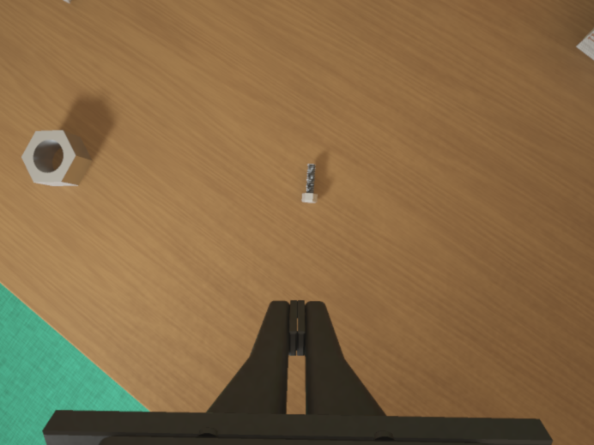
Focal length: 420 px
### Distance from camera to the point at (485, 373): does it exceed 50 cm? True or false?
false

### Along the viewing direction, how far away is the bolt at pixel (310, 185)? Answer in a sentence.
It's roughly 25 cm from the lens.

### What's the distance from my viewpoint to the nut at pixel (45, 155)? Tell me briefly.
Looks like 27 cm.

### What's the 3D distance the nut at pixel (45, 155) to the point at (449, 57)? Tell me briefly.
Best guess: 26 cm.

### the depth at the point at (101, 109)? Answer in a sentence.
It's 28 cm away.

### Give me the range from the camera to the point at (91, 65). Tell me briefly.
Estimated at 28 cm.

